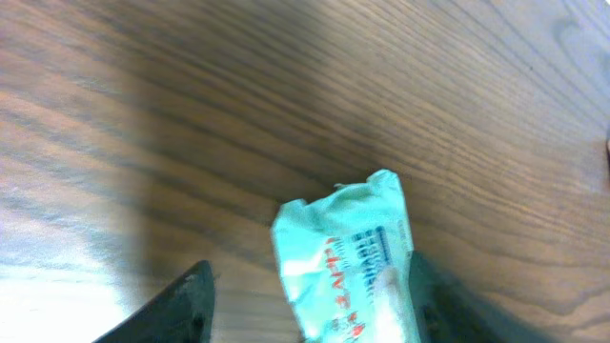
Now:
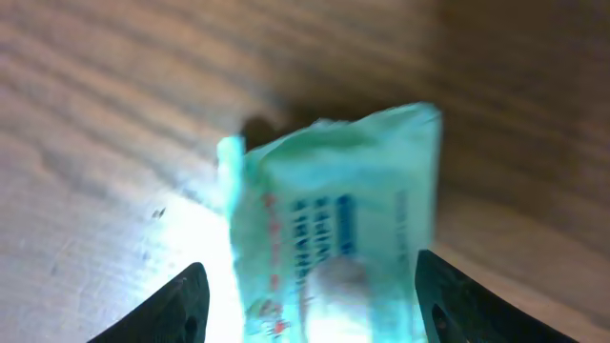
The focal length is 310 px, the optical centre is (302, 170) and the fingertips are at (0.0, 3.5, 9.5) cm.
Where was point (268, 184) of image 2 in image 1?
[332, 227]
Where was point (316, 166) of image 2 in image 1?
[355, 211]
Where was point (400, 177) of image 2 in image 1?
[396, 212]
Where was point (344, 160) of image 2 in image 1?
[367, 206]
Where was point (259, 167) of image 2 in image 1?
[324, 215]
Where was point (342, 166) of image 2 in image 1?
[368, 209]
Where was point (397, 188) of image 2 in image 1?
[397, 218]
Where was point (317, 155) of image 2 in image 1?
[351, 205]
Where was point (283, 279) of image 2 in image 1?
[353, 293]
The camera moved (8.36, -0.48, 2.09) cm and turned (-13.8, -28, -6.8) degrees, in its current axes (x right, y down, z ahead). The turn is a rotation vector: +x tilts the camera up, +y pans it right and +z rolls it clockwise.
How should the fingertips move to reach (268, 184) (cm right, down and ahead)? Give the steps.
Match in image 1: (332, 227)
Lens distortion: small
Without the rotation = (332, 227) rotated by (13.8, 28, 6.8) degrees = (501, 168)
Parallax in x = 501 - 268 = 233 px
Pixels from centre = 501 - 302 = 199 px
Depth = (focal length * move right - pixels from centre * move ahead) / parallax = (310 * 8.36 - 199 * 2.09) / 233 = (2591.6 - 415.91) / 233 = 2175.69 / 233 = 9.3 cm
Right of the camera = (x - centre x) * depth / focal length = (268 - 302) * 9.3 / 310 = -1.0 cm
Down from the camera = (y - centre y) * depth / focal length = (184 - 170) * 9.3 / 310 = 0.4 cm
Offset = (right, down, depth) - fingertips = (-1.0, 0.4, 9.3) - (0.0, 3.5, 9.5) = (-1.0, -3.1, -0.2) cm
Between the fingers? no
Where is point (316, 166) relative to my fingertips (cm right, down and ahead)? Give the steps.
Match in image 1: (355, 211)
Lens distortion: small
Without the rotation = (355, 211) rotated by (13.8, 28, 6.8) degrees = (539, 153)
Parallax in x = 539 - 316 = 223 px
Pixels from centre = 539 - 302 = 237 px
Depth = (focal length * move right - pixels from centre * move ahead) / parallax = (310 * 8.36 - 237 * 2.09) / 223 = (2591.6 - 495.33) / 223 = 2096.27 / 223 = 9.4 cm
Right of the camera = (x - centre x) * depth / focal length = (316 - 302) * 9.4 / 310 = 0.4 cm
Down from the camera = (y - centre y) * depth / focal length = (166 - 170) * 9.4 / 310 = -0.1 cm
Offset = (right, down, depth) - fingertips = (0.4, -0.1, 9.4) - (0.0, 3.5, 9.5) = (0.4, -3.6, -0.1) cm
Between the fingers? no
